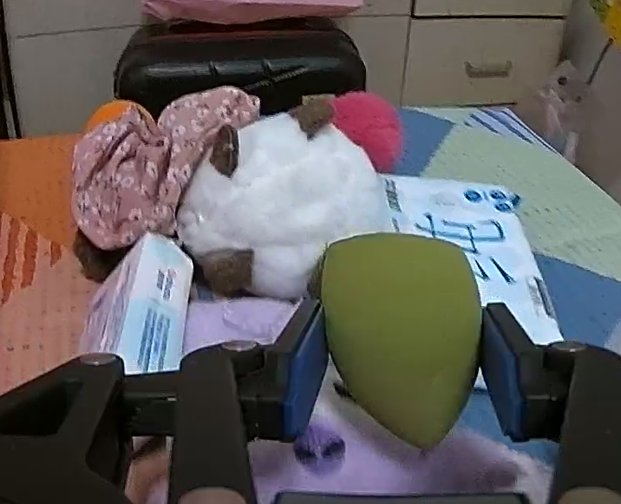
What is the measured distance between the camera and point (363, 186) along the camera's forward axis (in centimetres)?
24.6

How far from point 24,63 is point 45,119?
4.06 inches

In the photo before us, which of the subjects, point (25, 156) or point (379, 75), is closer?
point (25, 156)

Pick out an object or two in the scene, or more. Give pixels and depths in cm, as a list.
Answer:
- olive-green teardrop sponge (402,329): 13.8 cm
- black case (242,59): 83.0 cm
- small tissue pack (139,303): 20.0 cm
- floral scrunchie (148,169): 23.6 cm

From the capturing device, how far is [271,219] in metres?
0.230

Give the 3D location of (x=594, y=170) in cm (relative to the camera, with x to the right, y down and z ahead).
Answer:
(53.5, -14.7, 113.5)

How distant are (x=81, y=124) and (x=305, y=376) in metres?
1.013

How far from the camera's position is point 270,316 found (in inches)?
8.56

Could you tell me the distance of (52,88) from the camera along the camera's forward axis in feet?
3.226

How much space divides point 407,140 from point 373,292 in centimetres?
25.7

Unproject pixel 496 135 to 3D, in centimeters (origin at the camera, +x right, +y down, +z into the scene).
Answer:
(11.9, -7.4, 39.9)

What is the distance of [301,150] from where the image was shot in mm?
235

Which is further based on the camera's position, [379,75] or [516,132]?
[379,75]

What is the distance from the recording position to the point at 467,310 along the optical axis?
139 millimetres

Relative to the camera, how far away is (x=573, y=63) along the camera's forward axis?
115.3 centimetres

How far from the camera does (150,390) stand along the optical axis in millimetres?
97

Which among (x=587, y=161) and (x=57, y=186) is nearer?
(x=57, y=186)

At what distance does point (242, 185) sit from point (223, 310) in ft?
0.150
